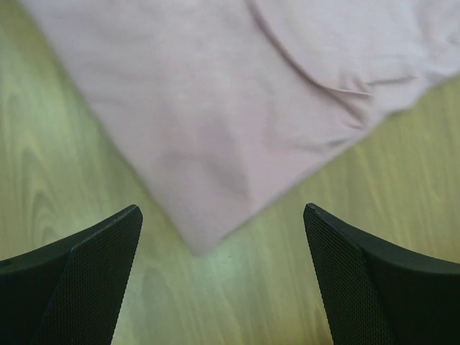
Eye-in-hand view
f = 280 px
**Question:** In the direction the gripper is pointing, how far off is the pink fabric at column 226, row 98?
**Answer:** 129 mm

